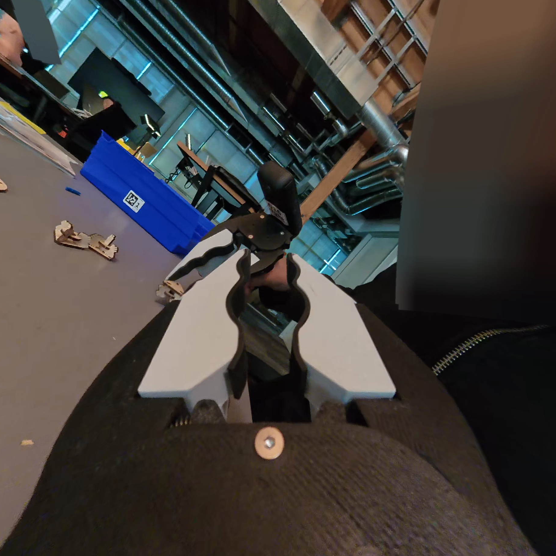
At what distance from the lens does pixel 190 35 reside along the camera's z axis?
13.183ft

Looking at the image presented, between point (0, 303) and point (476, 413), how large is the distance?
1.038 ft

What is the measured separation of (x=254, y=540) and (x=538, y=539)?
0.606ft

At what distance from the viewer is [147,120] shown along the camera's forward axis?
10.763 feet

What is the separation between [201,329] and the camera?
0.267 ft

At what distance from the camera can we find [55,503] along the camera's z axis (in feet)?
0.15

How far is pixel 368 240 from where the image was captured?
168.66 inches

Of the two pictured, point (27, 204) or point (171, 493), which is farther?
point (27, 204)

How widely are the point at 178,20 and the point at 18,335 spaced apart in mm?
5798

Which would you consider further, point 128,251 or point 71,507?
point 128,251

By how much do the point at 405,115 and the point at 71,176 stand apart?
315.3 cm

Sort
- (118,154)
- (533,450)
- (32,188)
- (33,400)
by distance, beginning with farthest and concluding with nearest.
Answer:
1. (118,154)
2. (32,188)
3. (533,450)
4. (33,400)

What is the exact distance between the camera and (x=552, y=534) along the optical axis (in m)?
0.12

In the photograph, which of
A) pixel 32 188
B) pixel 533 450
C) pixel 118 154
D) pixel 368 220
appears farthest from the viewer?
pixel 368 220

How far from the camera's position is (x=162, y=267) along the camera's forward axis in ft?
1.31

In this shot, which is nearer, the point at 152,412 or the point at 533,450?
the point at 152,412

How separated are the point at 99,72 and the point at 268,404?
697.7 cm

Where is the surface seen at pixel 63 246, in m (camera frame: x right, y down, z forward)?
(-0.210, -0.031, 0.235)

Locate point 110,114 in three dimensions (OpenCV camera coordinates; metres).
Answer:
(-1.306, -1.273, 1.874)

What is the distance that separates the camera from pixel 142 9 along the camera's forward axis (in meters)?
4.14

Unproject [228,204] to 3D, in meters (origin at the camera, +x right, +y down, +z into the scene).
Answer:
(-0.503, -0.741, 2.467)

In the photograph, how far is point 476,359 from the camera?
8.06 inches

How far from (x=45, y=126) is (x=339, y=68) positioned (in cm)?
267.7
